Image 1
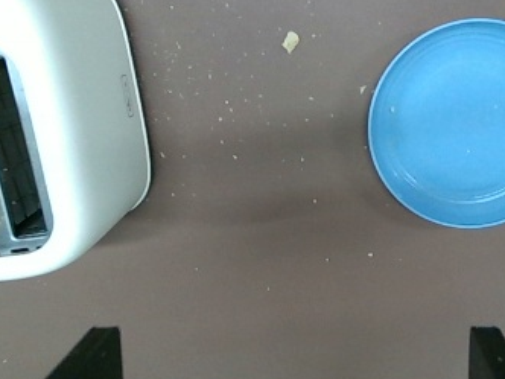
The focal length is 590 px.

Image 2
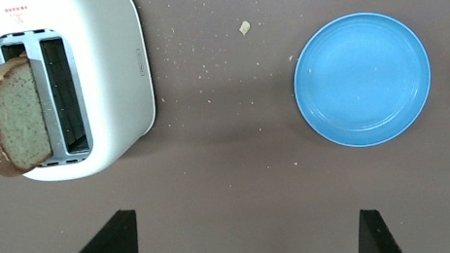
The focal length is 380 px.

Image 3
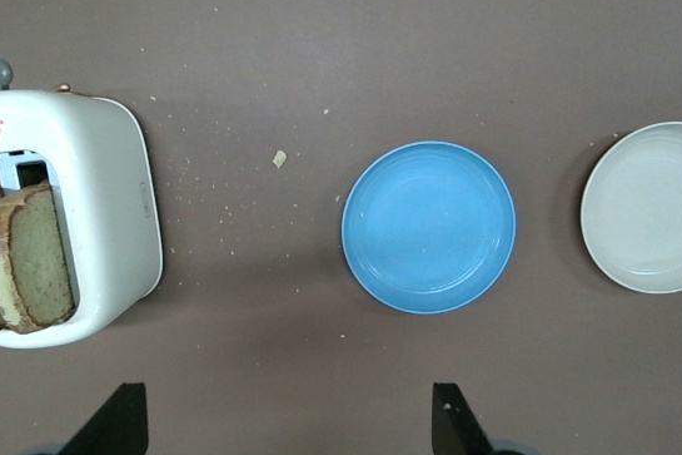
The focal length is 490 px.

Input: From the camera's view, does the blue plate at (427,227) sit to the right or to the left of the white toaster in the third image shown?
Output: right
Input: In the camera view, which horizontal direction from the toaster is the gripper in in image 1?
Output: right
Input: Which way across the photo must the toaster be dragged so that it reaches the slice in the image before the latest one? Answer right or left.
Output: left
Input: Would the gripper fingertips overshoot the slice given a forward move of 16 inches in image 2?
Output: yes
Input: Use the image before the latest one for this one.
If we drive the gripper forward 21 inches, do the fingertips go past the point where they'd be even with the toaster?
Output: yes
